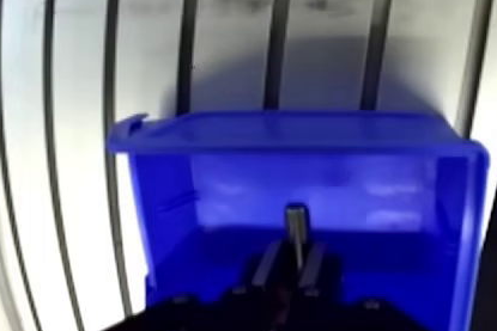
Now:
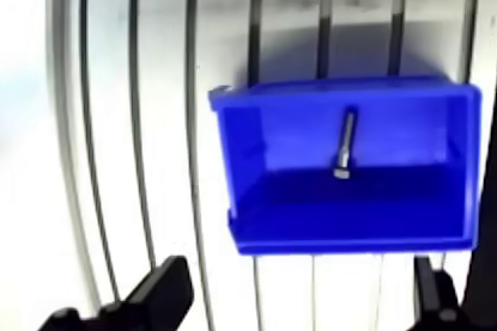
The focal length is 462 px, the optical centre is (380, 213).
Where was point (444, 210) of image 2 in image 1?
[426, 300]
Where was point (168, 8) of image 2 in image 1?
[86, 9]
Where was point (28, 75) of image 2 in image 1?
out of view
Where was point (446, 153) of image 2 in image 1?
[434, 220]
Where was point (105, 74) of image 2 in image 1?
[19, 90]
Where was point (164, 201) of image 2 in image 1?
[85, 248]
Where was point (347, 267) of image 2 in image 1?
out of view
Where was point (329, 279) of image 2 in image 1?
out of view
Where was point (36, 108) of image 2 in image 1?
out of view
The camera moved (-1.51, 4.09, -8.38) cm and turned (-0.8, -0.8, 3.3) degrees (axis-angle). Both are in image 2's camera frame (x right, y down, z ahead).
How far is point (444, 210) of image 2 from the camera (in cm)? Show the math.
In image 1: (426, 300)
Lens distortion: small
With the camera's turn undone = (426, 300) rotated by (0.8, 0.8, -3.3) degrees = (437, 290)
Shift in y = 290 - 210 = 80 px
Pixels from centre = 290 - 213 = 77 px
Depth = (focal length × move down - pixels from centre × move ahead) / shift = (462 × 4.09 - 77 × (-8.38)) / 80 = (1889.58 - (-645.26)) / 80 = 2534.84 / 80 = 31.7 cm
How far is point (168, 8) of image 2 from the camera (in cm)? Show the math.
In image 1: (86, 9)
Lens distortion: too large to triangulate
Depth ≈ 28.7 cm
